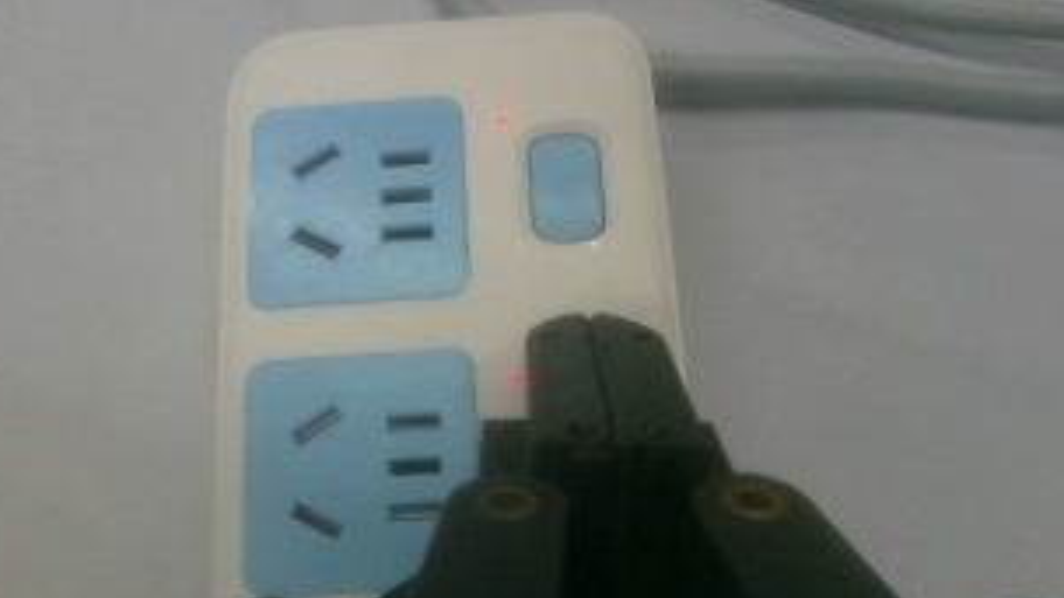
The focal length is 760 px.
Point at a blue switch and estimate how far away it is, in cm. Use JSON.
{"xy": [565, 173], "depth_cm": 12.0}
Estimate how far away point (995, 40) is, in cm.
15.4
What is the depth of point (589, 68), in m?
0.124
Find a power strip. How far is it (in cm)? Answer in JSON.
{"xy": [446, 187], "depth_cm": 12.0}
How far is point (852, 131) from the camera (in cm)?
15.2
